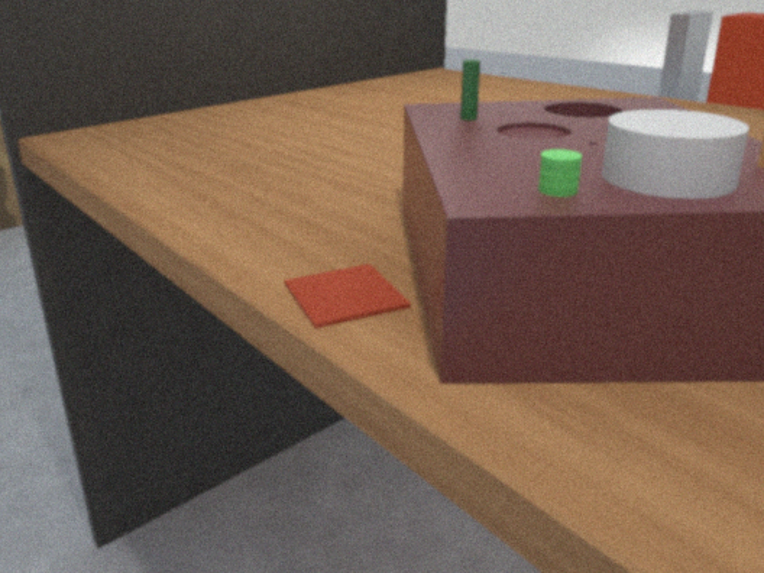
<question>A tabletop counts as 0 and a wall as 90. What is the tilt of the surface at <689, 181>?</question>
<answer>About 90°.</answer>
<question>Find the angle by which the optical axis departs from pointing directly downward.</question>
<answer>About 63°.</answer>
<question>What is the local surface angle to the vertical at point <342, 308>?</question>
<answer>About 90°.</answer>
